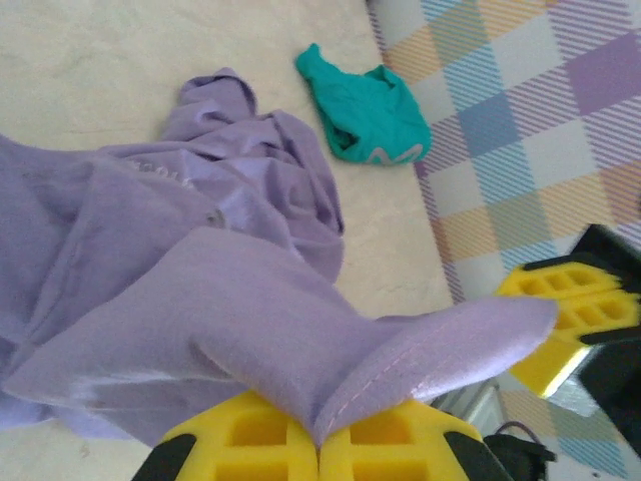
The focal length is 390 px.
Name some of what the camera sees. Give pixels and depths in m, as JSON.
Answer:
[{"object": "teal-green garment", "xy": [366, 105], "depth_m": 0.549}]

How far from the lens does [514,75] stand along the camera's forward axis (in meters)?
0.648

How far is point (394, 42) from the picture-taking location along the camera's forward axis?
30.18 inches

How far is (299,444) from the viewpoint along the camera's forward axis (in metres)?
0.060

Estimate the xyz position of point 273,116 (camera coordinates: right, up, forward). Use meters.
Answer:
(-0.043, 0.132, 0.416)

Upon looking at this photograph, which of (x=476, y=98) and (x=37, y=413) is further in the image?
(x=476, y=98)

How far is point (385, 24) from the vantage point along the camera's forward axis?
2.529 feet

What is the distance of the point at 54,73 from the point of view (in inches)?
11.45

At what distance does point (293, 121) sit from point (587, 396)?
37.0 cm

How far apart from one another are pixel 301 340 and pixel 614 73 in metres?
0.707

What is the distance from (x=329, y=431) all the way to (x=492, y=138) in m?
0.726

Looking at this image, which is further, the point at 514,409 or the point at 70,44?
the point at 514,409

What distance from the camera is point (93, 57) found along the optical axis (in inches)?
12.45

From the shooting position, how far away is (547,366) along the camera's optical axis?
0.517ft

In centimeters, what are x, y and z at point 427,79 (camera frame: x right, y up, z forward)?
(21.2, 30.6, 74.0)

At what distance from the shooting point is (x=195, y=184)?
308 mm

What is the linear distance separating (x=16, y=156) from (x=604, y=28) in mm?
733

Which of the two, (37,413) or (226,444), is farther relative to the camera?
(37,413)
